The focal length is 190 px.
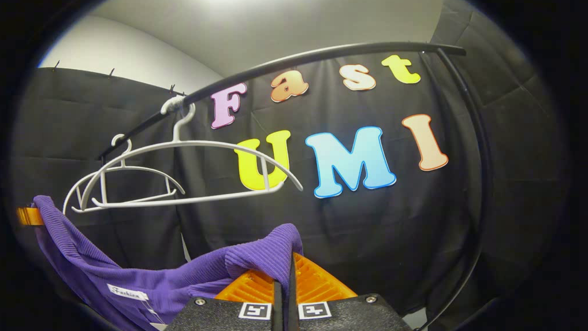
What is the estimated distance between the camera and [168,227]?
0.794m

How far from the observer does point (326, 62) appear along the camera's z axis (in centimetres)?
91.4

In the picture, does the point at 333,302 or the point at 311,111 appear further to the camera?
the point at 311,111

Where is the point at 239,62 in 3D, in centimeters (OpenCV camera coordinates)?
(-78.2, -175.1, 229.0)

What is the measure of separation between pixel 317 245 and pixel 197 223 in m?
0.633

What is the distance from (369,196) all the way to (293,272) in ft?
2.039

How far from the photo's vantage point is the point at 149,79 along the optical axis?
1.225 meters

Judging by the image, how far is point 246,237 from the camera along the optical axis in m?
0.740

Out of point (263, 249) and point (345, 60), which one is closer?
point (263, 249)

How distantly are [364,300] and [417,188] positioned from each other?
2.326 ft

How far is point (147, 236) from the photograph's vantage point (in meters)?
0.658

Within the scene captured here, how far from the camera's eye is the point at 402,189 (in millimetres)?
625

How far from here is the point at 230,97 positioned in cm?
104.8

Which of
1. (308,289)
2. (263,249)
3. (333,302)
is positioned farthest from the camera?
(263,249)

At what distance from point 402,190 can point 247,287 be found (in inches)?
27.64

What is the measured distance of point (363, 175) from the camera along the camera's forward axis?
27.23 inches

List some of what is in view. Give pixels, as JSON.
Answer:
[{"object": "purple garment", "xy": [156, 279]}]

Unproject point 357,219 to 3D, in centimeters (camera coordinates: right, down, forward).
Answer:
(23.8, 22.8, 63.9)
